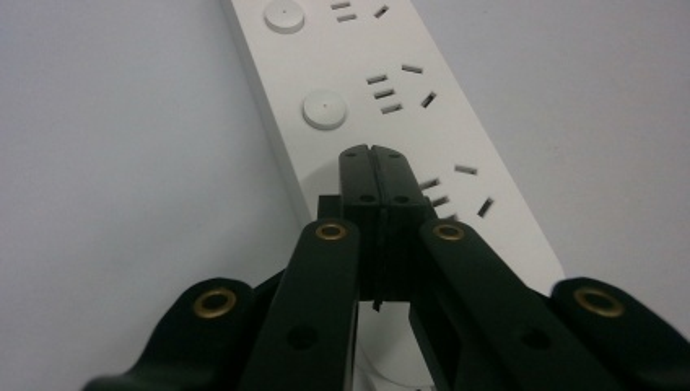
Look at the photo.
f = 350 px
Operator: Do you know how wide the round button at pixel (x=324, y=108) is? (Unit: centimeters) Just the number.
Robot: 1.5
